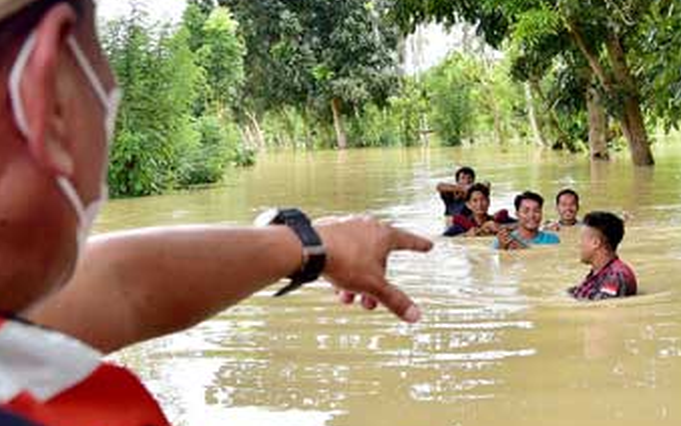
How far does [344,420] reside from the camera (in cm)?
615

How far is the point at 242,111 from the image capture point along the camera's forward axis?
50.9 m

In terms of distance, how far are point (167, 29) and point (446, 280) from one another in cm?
1869

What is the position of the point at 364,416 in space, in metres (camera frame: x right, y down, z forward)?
(0.11, 0.94, 6.22)

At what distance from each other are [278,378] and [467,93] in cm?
5010

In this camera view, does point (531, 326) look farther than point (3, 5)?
Yes

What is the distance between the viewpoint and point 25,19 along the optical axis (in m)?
0.88

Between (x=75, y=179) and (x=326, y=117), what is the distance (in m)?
48.0

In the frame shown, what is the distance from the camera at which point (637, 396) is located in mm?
6476

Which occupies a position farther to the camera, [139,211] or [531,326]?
[139,211]

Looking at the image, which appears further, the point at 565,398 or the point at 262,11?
the point at 262,11

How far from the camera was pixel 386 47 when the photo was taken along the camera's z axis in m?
45.0

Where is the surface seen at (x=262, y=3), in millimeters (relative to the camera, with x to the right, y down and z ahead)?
(-2459, -6564, 42070)

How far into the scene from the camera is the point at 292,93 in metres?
44.9

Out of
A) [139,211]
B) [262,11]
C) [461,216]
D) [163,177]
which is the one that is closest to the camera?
[461,216]

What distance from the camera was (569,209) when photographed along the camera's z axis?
1365cm

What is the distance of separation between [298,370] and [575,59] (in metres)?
19.7

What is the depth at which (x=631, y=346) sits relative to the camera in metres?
7.76

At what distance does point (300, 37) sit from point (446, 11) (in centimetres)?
2220

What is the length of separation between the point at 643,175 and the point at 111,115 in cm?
2350

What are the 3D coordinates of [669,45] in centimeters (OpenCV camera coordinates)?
(324, -166, 1375)

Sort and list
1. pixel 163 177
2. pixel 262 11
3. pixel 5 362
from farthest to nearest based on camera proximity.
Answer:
1. pixel 262 11
2. pixel 163 177
3. pixel 5 362

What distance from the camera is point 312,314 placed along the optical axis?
926 centimetres
